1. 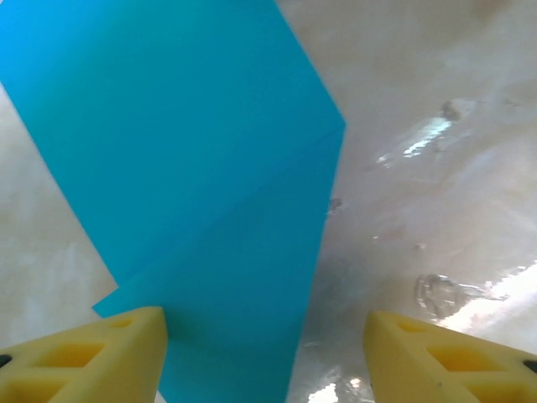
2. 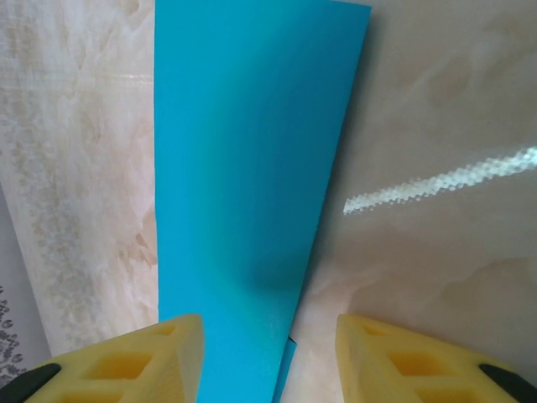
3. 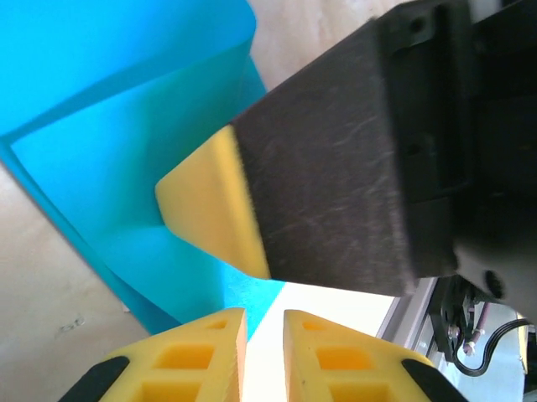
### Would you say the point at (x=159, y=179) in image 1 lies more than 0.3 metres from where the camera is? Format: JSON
{"result": false}

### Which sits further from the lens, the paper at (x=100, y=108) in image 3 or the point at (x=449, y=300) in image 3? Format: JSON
{"result": "point at (x=449, y=300) in image 3"}

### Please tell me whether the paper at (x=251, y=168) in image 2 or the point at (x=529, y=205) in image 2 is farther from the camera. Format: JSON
{"result": "paper at (x=251, y=168) in image 2"}

